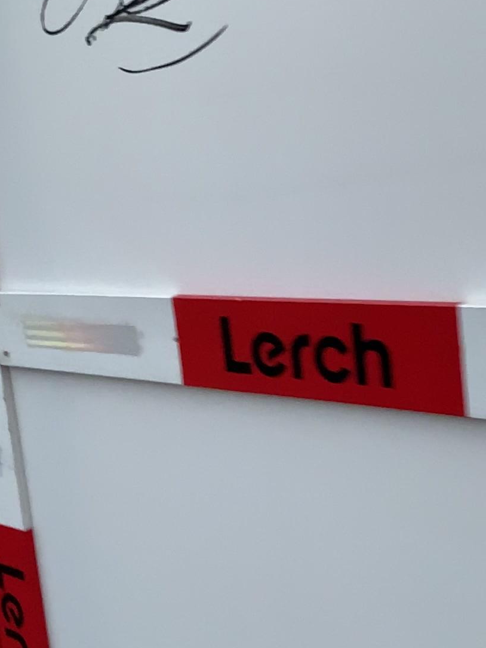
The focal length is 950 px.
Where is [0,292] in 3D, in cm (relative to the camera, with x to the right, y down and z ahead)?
(-46, -6, 181)

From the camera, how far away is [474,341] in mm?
1179

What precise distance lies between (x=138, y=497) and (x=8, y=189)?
61 cm

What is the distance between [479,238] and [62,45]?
2.63 ft

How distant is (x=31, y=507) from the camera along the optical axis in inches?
75.7

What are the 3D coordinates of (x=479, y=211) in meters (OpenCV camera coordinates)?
(0.29, -0.14, 1.16)

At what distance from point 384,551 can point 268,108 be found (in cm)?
65

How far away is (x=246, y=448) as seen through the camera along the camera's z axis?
1510mm

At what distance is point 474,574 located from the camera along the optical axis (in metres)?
1.30

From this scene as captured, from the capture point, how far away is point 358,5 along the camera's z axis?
1202mm

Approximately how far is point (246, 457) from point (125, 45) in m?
0.68

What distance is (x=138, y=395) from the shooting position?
1.65 metres

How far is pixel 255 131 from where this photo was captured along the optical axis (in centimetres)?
135

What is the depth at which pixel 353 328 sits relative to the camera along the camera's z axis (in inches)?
51.3

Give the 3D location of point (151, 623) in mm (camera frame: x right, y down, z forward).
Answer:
(-166, 544, 1758)

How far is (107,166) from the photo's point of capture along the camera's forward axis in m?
1.56
